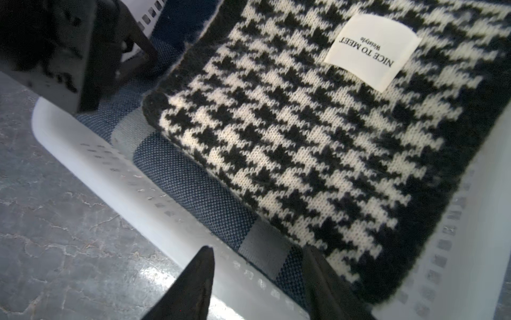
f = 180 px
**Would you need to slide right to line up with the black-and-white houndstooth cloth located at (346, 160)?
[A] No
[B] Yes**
[B] Yes

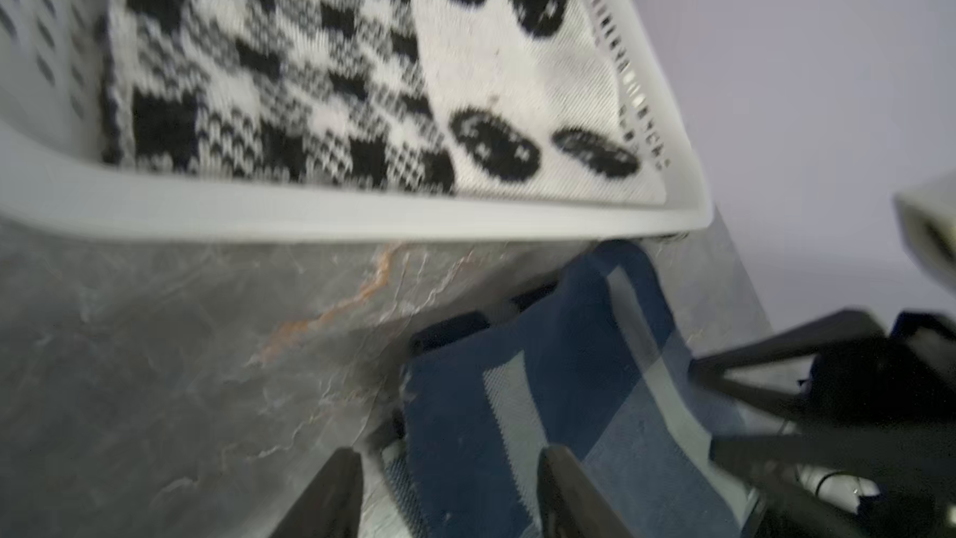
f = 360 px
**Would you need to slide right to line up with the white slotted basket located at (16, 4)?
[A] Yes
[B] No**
[B] No

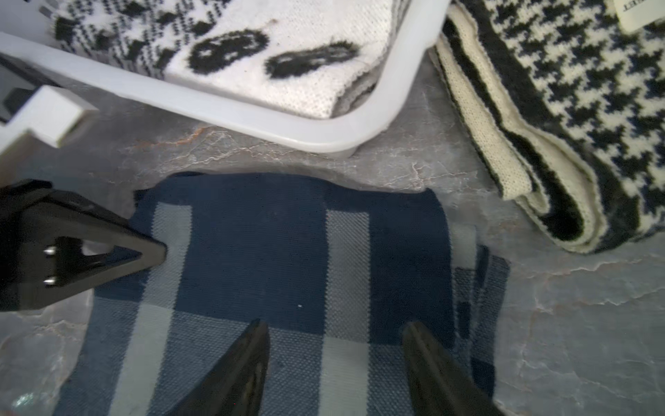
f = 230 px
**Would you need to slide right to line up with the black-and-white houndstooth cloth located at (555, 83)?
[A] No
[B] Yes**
[B] Yes

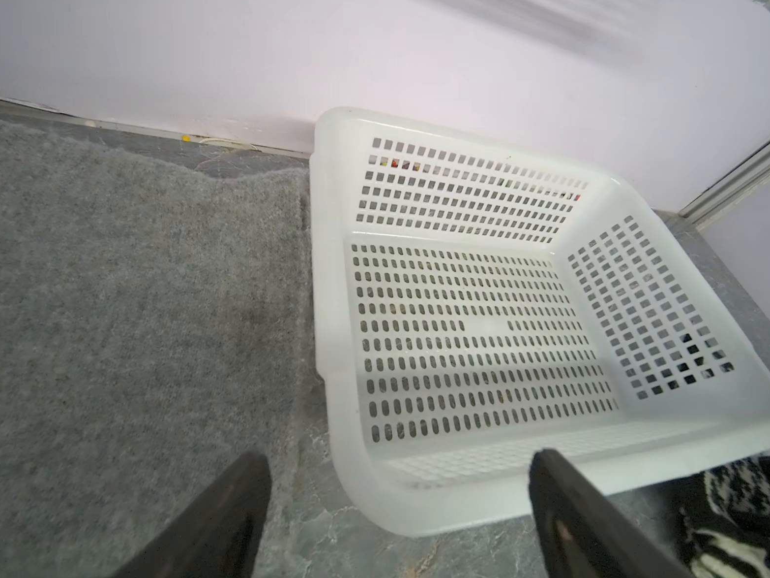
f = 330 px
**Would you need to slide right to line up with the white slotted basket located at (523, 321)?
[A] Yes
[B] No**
[A] Yes

